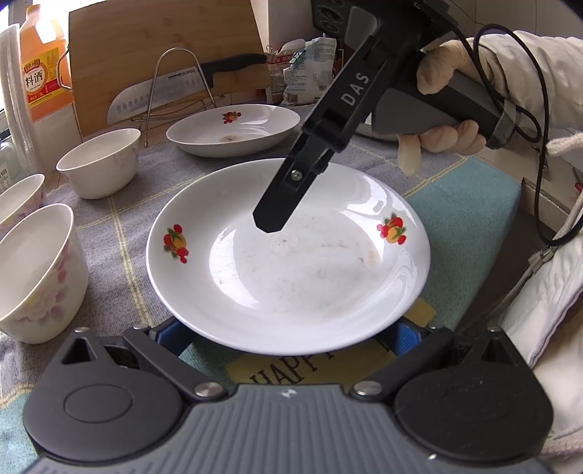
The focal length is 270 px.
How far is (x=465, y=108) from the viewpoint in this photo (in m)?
0.143

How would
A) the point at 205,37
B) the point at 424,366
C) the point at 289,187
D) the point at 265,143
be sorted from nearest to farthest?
1. the point at 424,366
2. the point at 289,187
3. the point at 265,143
4. the point at 205,37

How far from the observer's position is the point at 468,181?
289 mm

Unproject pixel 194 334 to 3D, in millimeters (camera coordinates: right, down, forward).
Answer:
(-46, 44, 122)

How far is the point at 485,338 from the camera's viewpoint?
2.80 inches

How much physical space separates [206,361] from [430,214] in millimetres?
221

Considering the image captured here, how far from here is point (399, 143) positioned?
175mm

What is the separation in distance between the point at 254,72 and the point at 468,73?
1.312 ft

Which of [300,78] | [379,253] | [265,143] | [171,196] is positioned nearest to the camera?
[379,253]

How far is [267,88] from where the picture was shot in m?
0.492

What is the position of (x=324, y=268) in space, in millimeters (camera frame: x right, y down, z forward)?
(23, 16, 174)

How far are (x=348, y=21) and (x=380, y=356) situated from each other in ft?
0.696

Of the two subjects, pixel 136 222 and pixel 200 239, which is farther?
pixel 136 222

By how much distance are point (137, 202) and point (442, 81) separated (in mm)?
285

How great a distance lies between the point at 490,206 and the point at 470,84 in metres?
0.167

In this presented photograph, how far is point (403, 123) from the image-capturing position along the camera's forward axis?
0.521ft

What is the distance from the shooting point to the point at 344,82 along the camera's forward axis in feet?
0.327

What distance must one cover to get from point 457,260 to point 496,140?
10.0 centimetres

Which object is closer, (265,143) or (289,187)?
(289,187)

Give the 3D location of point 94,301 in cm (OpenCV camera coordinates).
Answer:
(-13.7, 4.1, 15.3)

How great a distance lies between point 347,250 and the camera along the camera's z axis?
7.30 inches

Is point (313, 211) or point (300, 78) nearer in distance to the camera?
point (313, 211)

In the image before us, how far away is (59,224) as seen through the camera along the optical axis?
0.491ft
